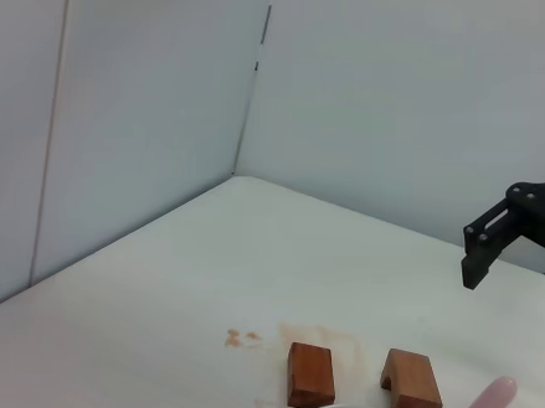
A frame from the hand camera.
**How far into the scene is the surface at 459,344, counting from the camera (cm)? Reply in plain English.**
Looks like 63.5cm.

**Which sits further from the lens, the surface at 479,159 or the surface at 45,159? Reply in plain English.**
Probably the surface at 479,159.

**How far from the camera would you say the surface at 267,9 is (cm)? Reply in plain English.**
Roughly 86.5cm from the viewpoint.

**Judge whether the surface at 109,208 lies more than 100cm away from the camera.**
no

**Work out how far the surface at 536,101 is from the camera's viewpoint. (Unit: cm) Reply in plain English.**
82.0cm from the camera.

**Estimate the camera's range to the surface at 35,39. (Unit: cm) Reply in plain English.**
I'd say 48.6cm.

